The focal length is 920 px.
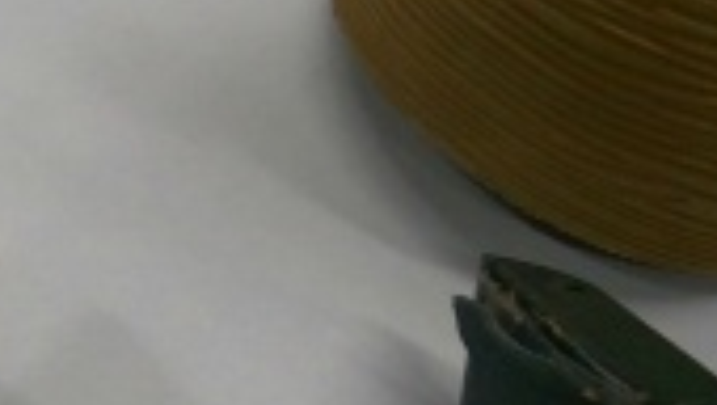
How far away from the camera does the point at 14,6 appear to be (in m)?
0.140

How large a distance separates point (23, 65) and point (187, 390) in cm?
5.8

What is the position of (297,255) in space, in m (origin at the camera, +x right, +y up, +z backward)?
(-0.008, -0.007, -0.122)

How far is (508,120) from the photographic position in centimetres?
11.5

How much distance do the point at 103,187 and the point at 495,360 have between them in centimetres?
6.2

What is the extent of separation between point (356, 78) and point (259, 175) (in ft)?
0.077

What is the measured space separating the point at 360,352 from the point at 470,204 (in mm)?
28

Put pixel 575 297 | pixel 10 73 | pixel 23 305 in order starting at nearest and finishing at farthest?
pixel 575 297 < pixel 23 305 < pixel 10 73

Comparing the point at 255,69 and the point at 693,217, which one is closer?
the point at 693,217

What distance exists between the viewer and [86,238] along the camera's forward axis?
0.118m

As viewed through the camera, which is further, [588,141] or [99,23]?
[99,23]

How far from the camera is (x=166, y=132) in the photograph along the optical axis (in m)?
0.130

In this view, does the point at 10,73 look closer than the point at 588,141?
No

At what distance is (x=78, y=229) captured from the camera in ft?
0.388

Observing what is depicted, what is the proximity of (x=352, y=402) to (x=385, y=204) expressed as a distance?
30 millimetres

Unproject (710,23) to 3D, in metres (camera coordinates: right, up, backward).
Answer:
(0.033, 0.017, -0.099)

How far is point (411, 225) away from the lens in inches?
5.03

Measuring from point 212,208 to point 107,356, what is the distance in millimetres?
26

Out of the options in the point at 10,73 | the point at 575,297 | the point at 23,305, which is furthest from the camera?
the point at 10,73

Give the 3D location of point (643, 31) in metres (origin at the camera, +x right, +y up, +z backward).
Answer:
(0.027, 0.017, -0.102)

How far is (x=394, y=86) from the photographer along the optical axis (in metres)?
0.125

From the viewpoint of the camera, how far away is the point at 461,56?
11.4cm

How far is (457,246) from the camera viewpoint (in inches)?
5.01
